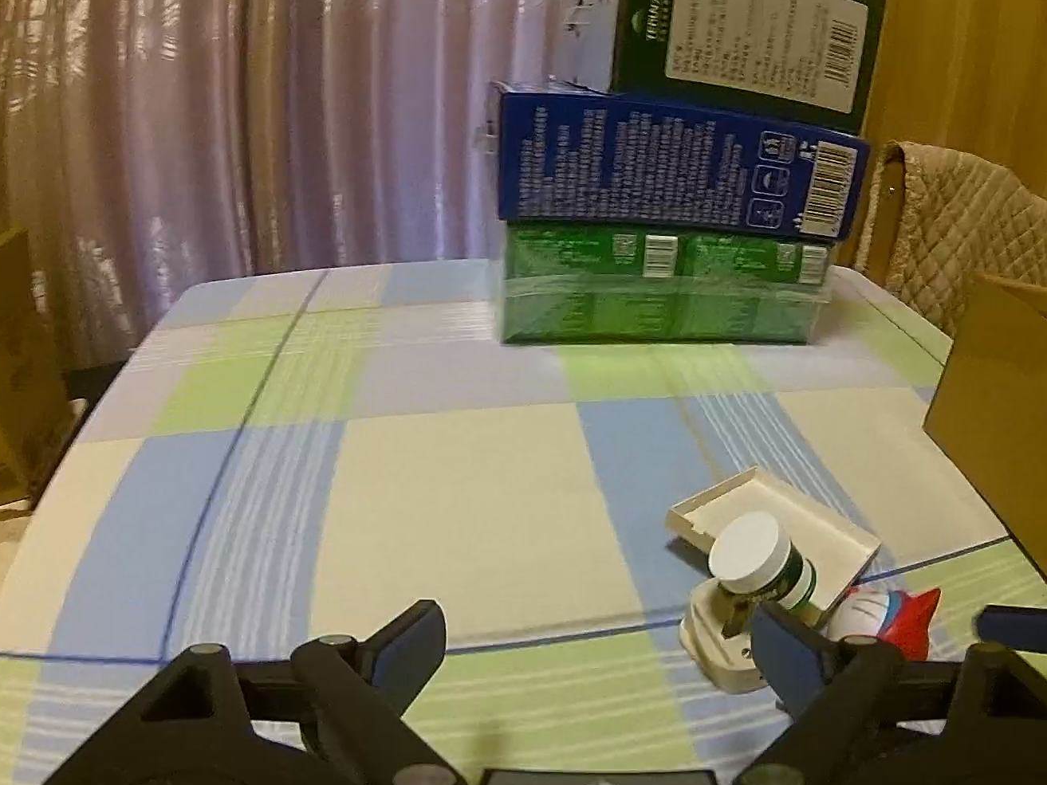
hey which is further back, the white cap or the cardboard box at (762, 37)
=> That's the cardboard box.
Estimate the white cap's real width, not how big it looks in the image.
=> About 3.0 centimeters, judging by the image.
